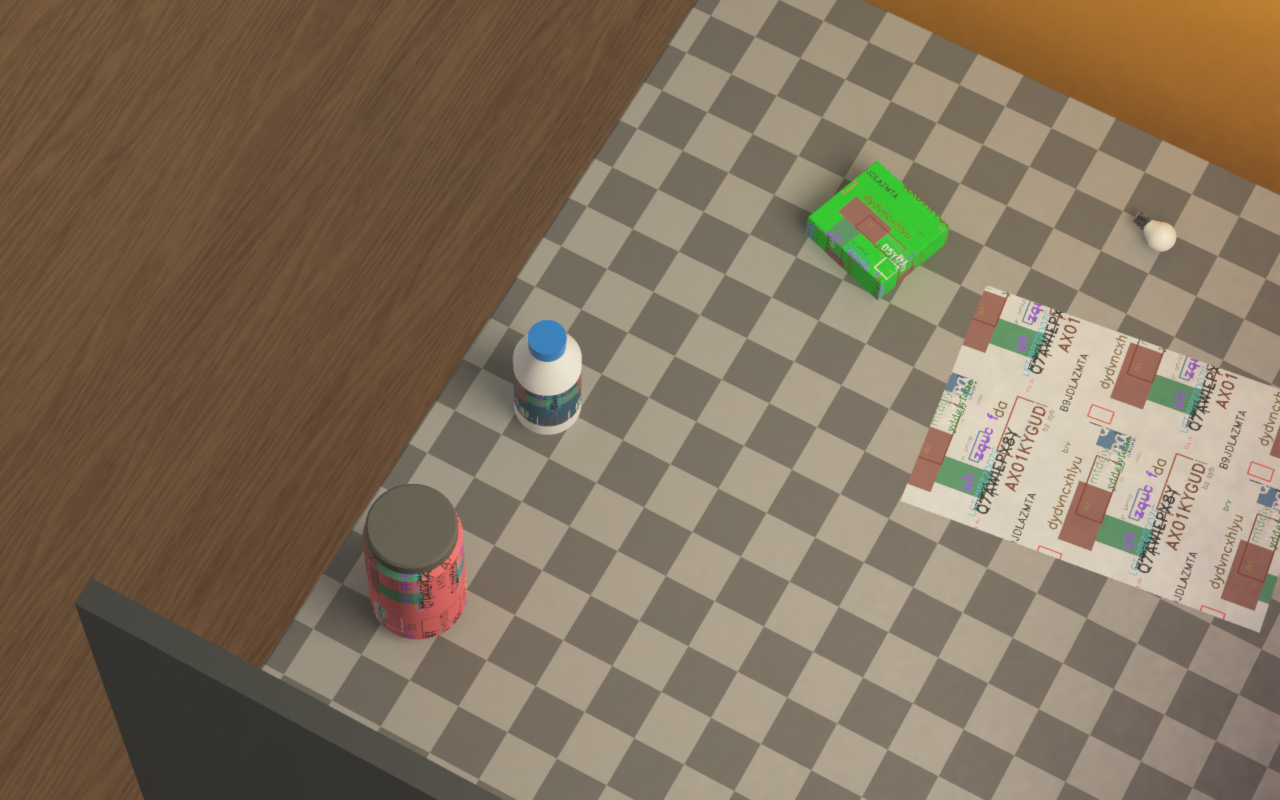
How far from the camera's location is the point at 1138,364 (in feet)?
8.384

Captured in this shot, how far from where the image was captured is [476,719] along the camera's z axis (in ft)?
7.895

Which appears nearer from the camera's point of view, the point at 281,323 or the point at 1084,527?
the point at 1084,527

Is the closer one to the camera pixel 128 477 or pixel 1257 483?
pixel 1257 483

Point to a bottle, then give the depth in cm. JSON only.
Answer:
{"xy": [547, 379], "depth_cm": 243.8}

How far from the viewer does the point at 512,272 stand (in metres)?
3.579

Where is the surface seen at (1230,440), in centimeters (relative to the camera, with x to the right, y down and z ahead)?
(47.3, 3.2, 252.7)

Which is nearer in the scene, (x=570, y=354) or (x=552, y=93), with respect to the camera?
(x=570, y=354)

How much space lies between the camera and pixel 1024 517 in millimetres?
2492

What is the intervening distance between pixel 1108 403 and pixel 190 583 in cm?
123.4

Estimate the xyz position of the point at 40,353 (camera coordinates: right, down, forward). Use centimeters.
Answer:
(-66.9, -5.2, 351.9)

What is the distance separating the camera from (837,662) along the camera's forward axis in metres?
2.434

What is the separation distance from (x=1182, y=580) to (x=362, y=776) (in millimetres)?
776

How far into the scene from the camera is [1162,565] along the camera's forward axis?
2.477 meters

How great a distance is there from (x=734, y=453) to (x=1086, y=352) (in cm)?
30.2

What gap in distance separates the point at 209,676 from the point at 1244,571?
89.6cm

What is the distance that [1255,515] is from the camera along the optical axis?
2498mm

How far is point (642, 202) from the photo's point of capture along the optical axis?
8.570 ft
